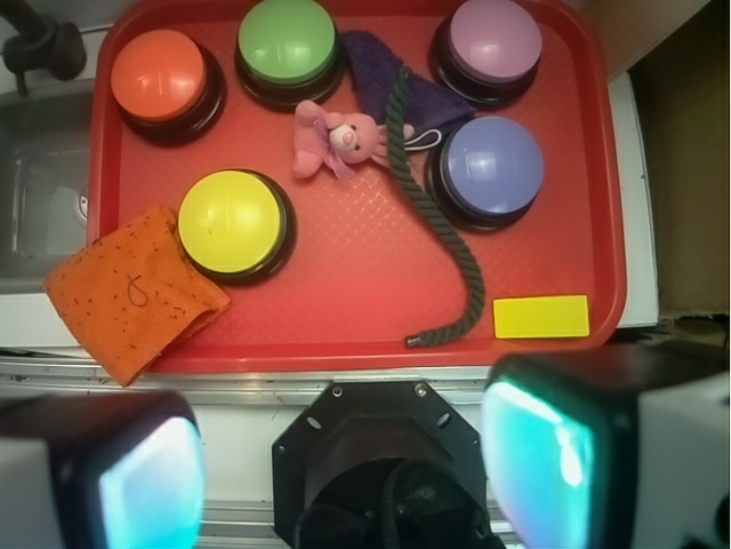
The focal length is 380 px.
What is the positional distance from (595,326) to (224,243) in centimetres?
29.0

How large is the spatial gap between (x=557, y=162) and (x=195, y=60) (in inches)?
11.39

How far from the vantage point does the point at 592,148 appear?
29.5 centimetres

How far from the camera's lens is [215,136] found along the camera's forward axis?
292mm

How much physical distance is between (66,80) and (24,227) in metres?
0.130

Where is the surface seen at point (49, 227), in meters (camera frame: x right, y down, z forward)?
(-0.244, -0.043, 0.292)

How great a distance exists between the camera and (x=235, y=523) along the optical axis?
0.283 m

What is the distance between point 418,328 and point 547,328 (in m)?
0.101

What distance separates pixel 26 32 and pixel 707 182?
1.791 feet

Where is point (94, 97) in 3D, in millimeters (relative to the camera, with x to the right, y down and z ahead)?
(-199, -143, 280)

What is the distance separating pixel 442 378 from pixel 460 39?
25.1 cm

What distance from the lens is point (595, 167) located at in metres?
0.295

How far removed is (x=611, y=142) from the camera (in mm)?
288

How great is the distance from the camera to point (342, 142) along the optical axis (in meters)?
0.255

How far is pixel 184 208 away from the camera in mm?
259

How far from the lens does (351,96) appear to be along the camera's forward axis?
29.2 cm

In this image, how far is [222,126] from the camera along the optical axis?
0.293m

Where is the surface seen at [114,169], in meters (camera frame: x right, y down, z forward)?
(-0.183, -0.086, 0.286)
